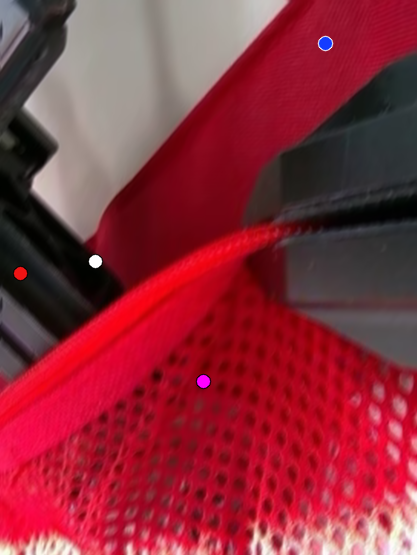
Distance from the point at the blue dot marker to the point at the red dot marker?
about 75 mm

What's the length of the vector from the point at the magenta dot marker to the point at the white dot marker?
about 42 mm

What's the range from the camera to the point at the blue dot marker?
about 112 mm

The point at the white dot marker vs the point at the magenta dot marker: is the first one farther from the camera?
yes

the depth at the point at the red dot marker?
about 125 mm

